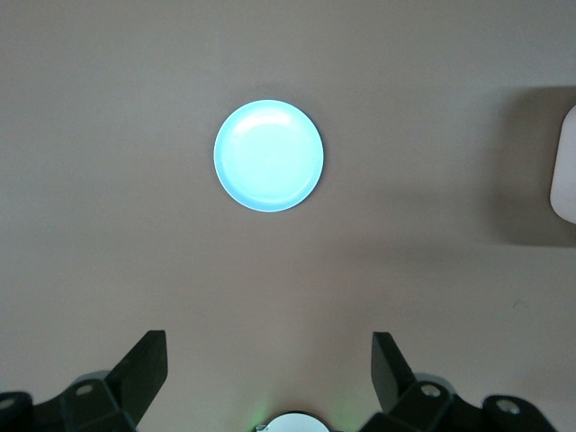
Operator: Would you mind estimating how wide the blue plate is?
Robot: Roughly 7.2 inches
